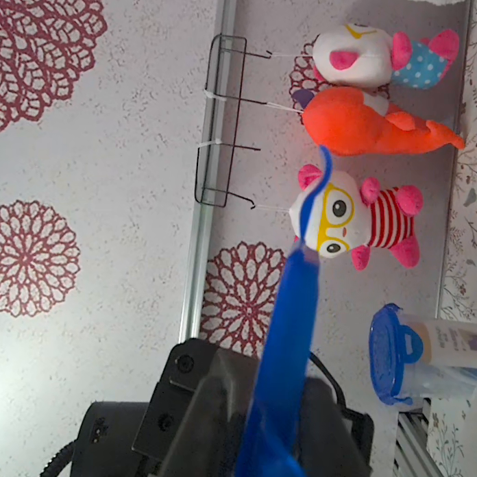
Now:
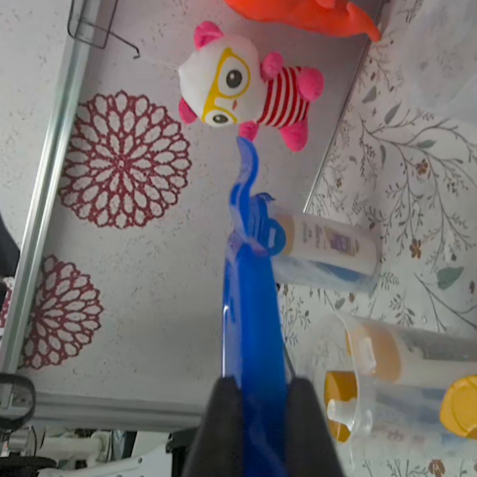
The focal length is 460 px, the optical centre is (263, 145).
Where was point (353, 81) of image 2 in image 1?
[451, 189]
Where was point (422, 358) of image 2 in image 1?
out of view
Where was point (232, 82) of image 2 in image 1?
[338, 212]
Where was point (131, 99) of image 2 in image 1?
[251, 247]
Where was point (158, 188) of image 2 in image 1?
hidden
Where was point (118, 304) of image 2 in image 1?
hidden
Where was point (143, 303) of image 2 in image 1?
hidden
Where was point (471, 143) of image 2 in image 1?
out of view
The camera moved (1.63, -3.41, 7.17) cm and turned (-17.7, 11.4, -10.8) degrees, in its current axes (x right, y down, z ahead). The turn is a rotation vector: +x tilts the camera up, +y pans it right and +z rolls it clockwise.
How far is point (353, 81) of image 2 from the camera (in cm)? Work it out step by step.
In image 1: (451, 189)
Lens distortion: small, but non-square pixels can throw off triangulation
Depth ≈ 64.8 cm
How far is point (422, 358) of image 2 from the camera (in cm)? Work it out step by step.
In image 1: out of view, so can't triangulate
Depth ≈ 29.2 cm
